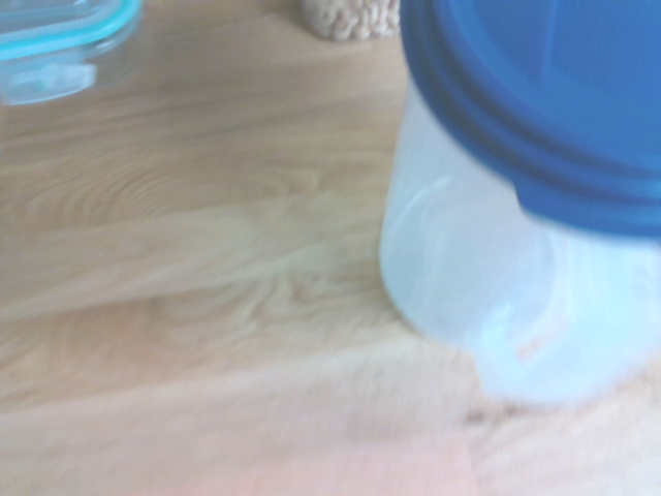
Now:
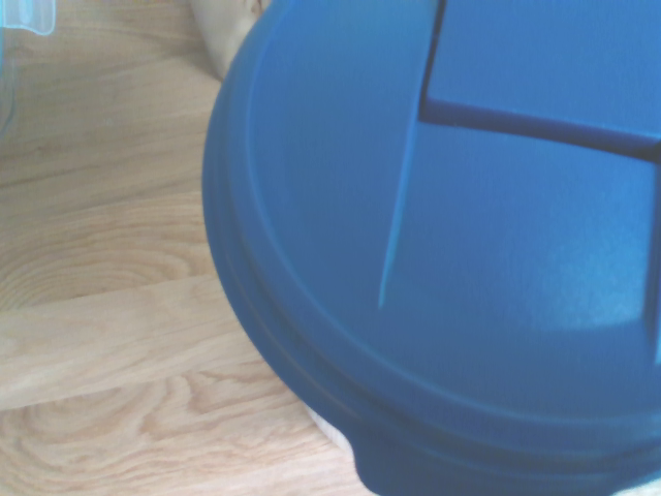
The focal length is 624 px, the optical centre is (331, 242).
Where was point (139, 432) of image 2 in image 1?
[250, 319]
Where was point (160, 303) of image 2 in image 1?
[264, 216]
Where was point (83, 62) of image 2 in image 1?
[194, 16]
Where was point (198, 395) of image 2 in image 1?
[298, 291]
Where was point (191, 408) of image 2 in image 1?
[292, 301]
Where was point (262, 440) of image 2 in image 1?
[353, 330]
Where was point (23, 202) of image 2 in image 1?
[146, 131]
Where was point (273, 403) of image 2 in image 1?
[361, 300]
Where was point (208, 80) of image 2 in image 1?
[299, 32]
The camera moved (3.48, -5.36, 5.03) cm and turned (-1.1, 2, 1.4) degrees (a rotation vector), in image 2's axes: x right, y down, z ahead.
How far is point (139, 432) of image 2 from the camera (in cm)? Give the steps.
Match in image 1: (250, 319)
Lens distortion: small
Without the rotation = (250, 319) rotated by (1.1, -2, -1.4) degrees = (230, 309)
Disparity in y = 309 − 432 = -123 px
Pixels from centre = 309 − 242 = 67 px
Depth = (focal length × move down − pixels from centre × move ahead) ÷ disparity = (624 × (-5.36) − 67 × 5.03) ÷ (-123) = (-3344.64 − 337.01) ÷ (-123) = -3681.65 ÷ (-123) = 29.9 cm
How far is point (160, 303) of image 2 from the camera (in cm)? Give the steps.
Match in image 1: (264, 216)
Lens distortion: small
Without the rotation = (264, 216) rotated by (1.1, -2, -1.4) degrees = (241, 206)
Disparity in y = 206 − 303 = -97 px
Pixels from centre = 206 − 242 = -36 px
Depth = (focal length × move down − pixels from centre × move ahead) ÷ disparity = (624 × (-5.36) − (-36) × 5.03) ÷ (-97) = (-3344.64 − (-181.08)) ÷ (-97) = -3163.56 ÷ (-97) = 32.6 cm
